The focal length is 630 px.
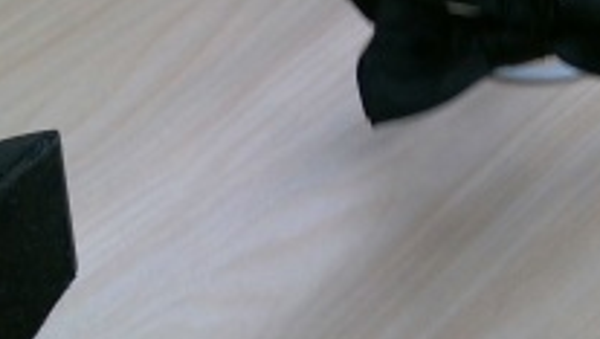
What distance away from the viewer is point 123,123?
279 millimetres

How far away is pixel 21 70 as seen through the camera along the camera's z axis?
0.297 m

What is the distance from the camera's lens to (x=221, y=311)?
24.2 centimetres

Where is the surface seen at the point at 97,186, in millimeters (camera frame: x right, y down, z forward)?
(-85, 7, 269)

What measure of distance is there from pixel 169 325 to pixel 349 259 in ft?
0.238

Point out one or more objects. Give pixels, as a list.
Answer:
- bow tie [531,27]

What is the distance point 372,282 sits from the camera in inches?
9.40

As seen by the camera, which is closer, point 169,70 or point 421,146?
point 421,146

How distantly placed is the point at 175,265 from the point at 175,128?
2.38 inches

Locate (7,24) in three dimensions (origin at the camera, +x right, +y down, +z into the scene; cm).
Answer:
(-14.2, -7.1, 30.9)

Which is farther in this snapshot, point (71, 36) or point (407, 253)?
point (71, 36)

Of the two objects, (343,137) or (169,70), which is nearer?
(343,137)

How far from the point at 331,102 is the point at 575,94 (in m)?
0.103

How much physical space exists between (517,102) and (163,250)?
158mm

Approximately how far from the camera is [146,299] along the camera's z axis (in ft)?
0.811

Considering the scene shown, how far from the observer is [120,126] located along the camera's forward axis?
0.914ft

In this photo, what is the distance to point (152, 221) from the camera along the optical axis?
0.259 m

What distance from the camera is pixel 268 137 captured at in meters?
0.268
